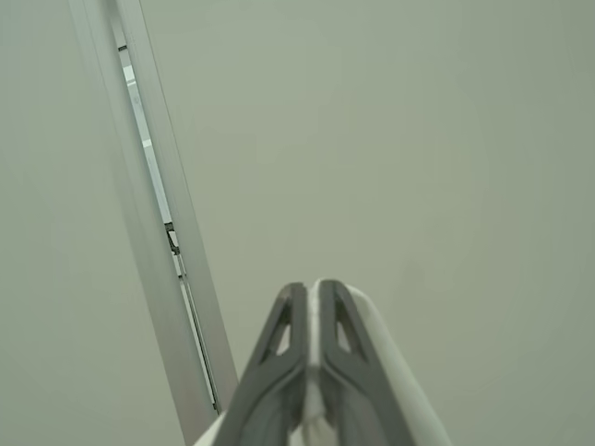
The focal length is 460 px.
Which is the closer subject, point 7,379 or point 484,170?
point 484,170

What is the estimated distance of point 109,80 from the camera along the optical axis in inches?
21.41

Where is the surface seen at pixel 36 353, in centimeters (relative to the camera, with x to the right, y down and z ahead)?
(-32.1, 16.1, 54.5)

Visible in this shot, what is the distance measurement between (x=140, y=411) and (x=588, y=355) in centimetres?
48.4

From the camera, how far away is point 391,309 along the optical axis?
1.562 feet

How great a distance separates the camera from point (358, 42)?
19.77 inches

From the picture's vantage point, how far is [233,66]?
527 millimetres

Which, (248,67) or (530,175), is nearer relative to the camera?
(530,175)

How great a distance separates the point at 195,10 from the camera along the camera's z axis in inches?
21.25

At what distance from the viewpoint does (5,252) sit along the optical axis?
0.561 m

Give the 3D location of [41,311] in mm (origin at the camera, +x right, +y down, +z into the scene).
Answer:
(-313, 108, 547)

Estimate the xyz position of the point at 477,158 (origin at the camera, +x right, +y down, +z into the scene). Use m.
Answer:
(0.184, -0.066, 0.472)

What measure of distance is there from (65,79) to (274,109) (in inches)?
10.20

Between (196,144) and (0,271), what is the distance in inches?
11.75

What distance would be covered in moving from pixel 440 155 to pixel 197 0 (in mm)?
327

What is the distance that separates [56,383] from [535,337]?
1.789 feet

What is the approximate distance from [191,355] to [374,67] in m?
0.377

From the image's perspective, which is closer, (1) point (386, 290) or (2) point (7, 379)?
(1) point (386, 290)

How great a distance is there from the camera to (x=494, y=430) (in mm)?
445

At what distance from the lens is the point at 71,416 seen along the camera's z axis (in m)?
0.530

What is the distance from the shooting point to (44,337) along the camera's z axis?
545 mm
